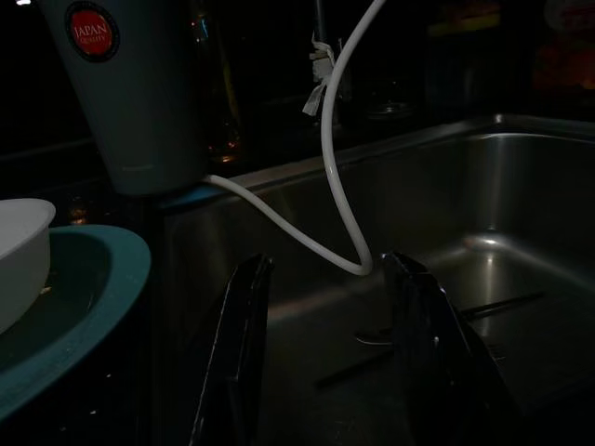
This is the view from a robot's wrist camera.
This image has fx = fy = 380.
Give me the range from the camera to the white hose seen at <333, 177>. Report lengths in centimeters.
The depth is 35.0 centimeters.
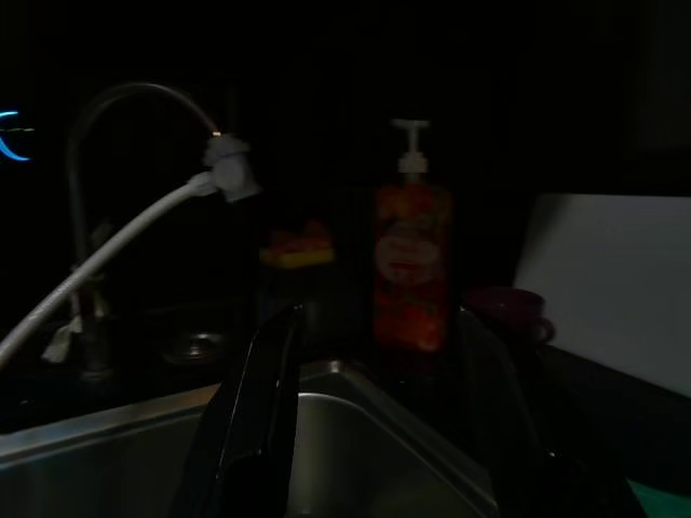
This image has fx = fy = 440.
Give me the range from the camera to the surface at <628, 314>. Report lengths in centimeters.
The depth is 48.9 centimeters.
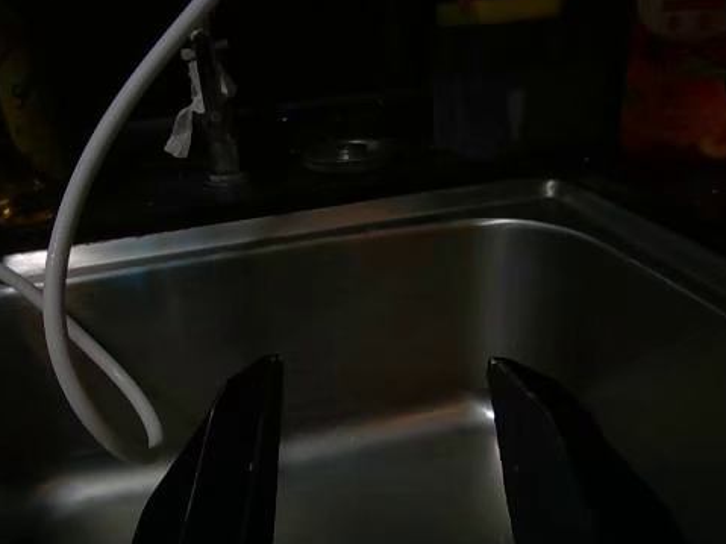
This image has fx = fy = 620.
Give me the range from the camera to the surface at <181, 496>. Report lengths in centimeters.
The depth is 7.2 centimeters.
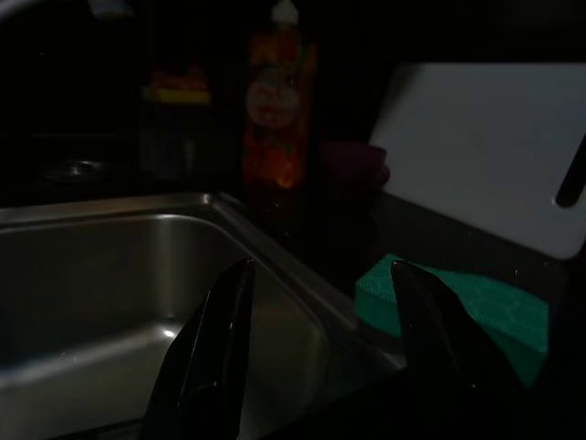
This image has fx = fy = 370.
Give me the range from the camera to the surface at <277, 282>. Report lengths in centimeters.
The depth is 36.1 centimeters.
